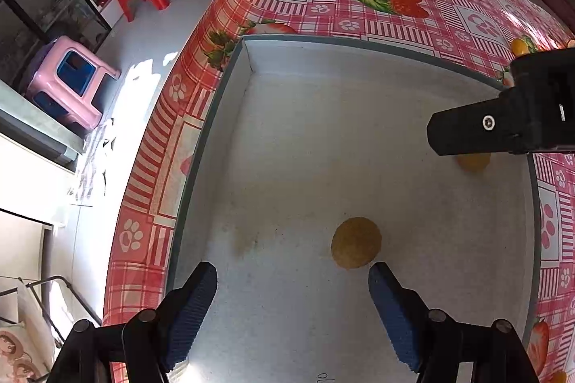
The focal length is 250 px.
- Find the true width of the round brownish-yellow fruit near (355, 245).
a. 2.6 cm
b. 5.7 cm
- a. 2.6 cm
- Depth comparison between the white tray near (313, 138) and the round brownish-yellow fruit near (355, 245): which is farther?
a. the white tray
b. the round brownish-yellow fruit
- a. the white tray
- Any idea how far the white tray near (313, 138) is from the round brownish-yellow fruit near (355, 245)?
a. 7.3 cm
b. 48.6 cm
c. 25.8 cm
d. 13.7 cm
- a. 7.3 cm
